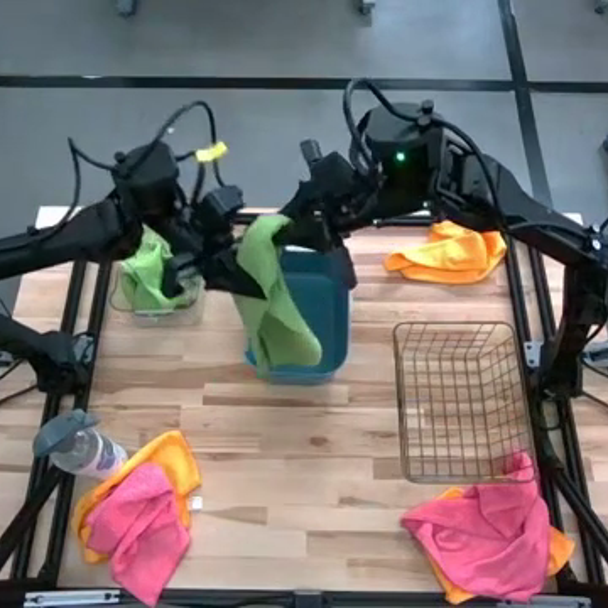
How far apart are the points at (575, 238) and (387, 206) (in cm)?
22.1
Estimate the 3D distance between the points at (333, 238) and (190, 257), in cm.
16.4
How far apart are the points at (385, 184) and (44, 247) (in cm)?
41.9
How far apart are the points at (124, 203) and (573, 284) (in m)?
0.586
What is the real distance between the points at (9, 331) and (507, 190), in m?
0.712
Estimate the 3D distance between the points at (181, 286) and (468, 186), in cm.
34.8
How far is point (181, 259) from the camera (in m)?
0.605
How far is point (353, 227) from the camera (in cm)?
60.8
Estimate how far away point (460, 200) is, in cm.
55.4
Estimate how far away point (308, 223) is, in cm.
59.7
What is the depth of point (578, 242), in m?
0.613
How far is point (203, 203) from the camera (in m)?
0.627
